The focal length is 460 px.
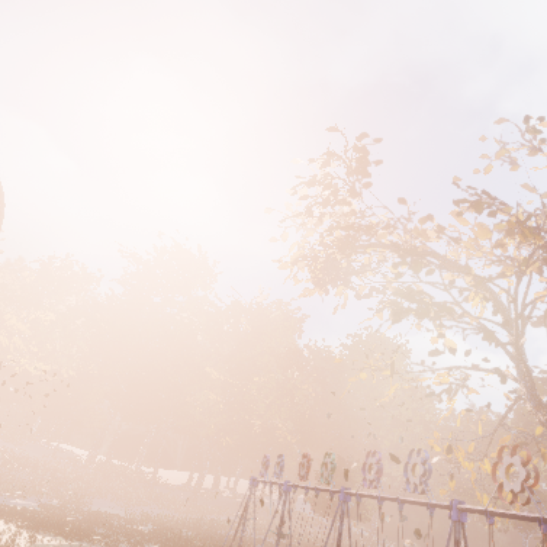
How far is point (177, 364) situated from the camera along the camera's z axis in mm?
71549

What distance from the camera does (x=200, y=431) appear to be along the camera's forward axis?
76.7m

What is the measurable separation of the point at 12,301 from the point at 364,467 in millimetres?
71108

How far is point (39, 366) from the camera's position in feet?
253

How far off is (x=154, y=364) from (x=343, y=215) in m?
54.9

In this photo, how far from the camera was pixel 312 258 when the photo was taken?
34314 millimetres

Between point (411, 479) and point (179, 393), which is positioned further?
point (179, 393)

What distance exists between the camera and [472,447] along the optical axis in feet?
101

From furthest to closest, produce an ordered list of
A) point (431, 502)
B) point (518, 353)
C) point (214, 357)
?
point (214, 357) > point (518, 353) > point (431, 502)

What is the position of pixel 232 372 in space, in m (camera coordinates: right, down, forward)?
(-6.10, 15.85, 76.10)

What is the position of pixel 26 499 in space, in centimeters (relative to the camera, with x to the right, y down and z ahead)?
(-2301, 2138, 4681)

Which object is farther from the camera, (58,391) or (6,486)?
(58,391)

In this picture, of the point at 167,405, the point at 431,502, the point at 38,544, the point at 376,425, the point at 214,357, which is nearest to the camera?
the point at 431,502

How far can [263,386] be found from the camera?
77.8m

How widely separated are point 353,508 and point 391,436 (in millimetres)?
22815

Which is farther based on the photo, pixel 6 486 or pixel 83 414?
pixel 83 414

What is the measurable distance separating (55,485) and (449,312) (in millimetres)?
50937

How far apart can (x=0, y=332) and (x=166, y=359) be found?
22.0m

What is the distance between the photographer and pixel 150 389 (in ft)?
234

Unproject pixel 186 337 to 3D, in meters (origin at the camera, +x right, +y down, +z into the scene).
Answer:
(-13.80, 10.41, 77.89)

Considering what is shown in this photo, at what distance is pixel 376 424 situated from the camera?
57.9 m

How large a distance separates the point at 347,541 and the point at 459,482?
16.5m

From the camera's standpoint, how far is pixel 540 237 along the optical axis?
17.6 m
